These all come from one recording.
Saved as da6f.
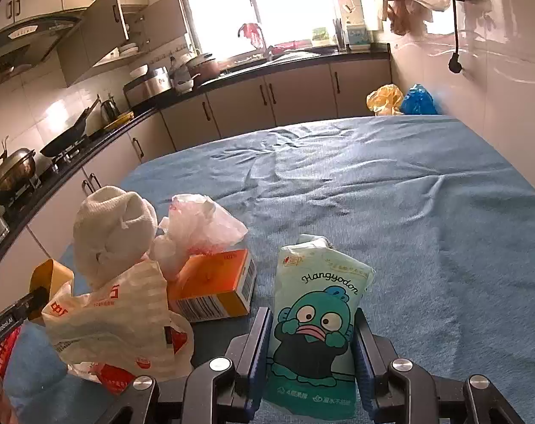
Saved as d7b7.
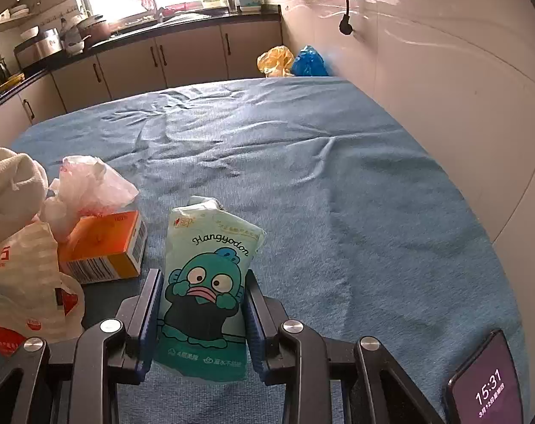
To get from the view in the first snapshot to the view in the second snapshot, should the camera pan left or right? Right.
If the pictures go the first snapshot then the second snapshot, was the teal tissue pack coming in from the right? Yes.
